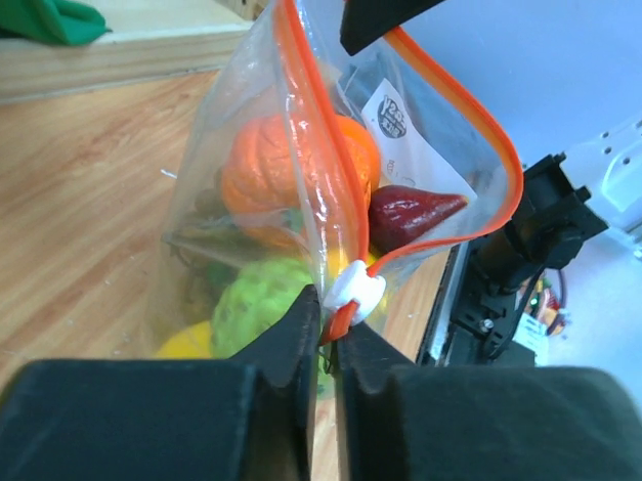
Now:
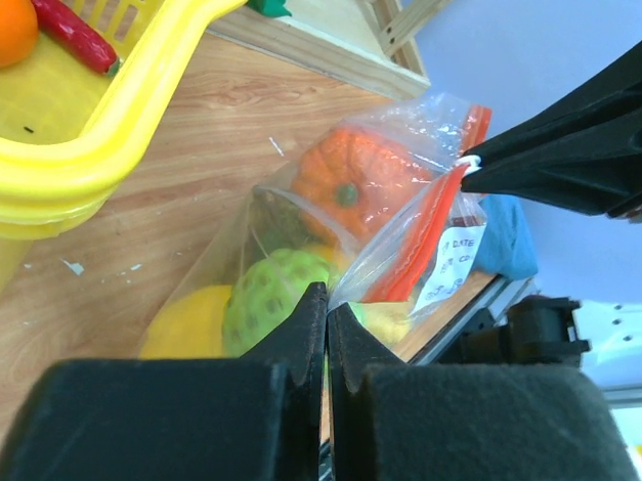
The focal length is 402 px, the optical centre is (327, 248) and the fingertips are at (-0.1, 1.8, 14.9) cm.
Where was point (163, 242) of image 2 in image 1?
[92, 350]
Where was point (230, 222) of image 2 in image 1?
[158, 284]
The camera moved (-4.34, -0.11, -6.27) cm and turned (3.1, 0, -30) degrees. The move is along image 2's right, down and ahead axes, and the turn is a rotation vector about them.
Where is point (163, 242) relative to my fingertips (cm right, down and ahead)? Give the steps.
Match in image 1: (92, 350)
Lens distortion: small
With the camera's turn undone = (92, 350) rotated by (-3.1, 0, 30) degrees = (65, 239)
Parallax in x = 65 - 163 = -98 px
Pixels from centre = 65 - 327 = -262 px
Depth = (focal length × move right - pixels from centre × move ahead) / parallax = (402 × (-4.34) - (-262) × (-6.27)) / (-98) = (-1744.68 - 1642.74) / (-98) = -3387.42 / (-98) = 34.6 cm
Right of the camera = (x - centre x) × depth / focal length = (163 - 327) × 34.6 / 402 = -14.1 cm
Down from the camera = (y - centre y) × depth / focal length = (242 - 248) × 34.6 / 402 = -0.5 cm
Offset = (right, down, depth) - fingertips = (-14.1, -0.5, 34.6) - (-0.1, 1.8, 14.9) = (-14.0, -2.3, 19.7) cm
Between the fingers? no
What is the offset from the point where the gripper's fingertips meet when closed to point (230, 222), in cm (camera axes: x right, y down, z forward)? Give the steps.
Match in image 1: (158, 284)
Lens distortion: small
With the camera's turn undone = (158, 284) rotated by (-3.1, 0, 30) degrees = (157, 215)
Parallax in x = 157 - 230 = -73 px
Pixels from centre = 157 - 327 = -170 px
Depth = (focal length × move right - pixels from centre × move ahead) / parallax = (402 × (-4.34) - (-170) × (-6.27)) / (-73) = (-1744.68 - 1065.9) / (-73) = -2810.58 / (-73) = 38.5 cm
Right of the camera = (x - centre x) × depth / focal length = (230 - 327) × 38.5 / 402 = -9.3 cm
Down from the camera = (y - centre y) × depth / focal length = (222 - 248) × 38.5 / 402 = -2.5 cm
Offset = (right, down, depth) - fingertips = (-9.3, -2.5, 38.5) - (-0.1, 1.8, 14.9) = (-9.2, -4.3, 23.6) cm
Between the fingers? no
